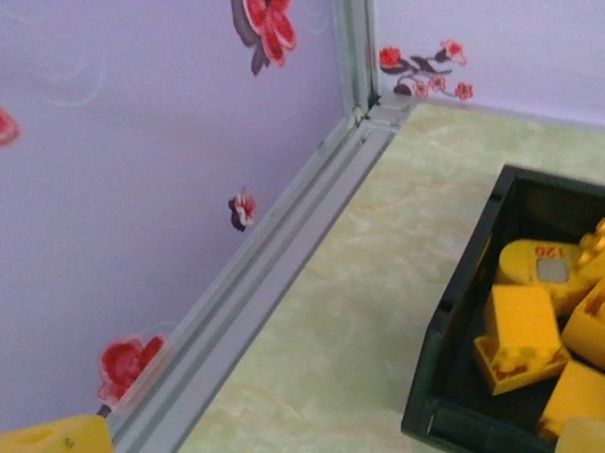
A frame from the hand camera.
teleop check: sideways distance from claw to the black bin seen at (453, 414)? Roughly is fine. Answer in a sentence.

Lining my fingers up with the black bin seen at (453, 414) takes a sideways move of 0.06 m to the right.

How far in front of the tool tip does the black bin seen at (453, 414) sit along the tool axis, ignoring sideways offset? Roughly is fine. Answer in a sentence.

In the gripper's forward direction, the gap from the tips to the black bin seen at (453, 414) measures 0.10 m.

